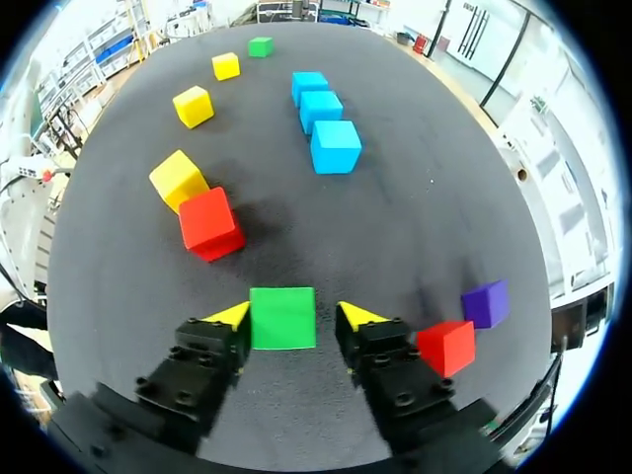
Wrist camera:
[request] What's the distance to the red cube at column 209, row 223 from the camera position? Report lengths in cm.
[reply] About 10.2 centimetres.
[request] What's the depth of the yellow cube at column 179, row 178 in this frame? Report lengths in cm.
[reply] About 11.1 centimetres.
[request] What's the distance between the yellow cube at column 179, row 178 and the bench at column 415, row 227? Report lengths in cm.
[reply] About 16.6 centimetres.
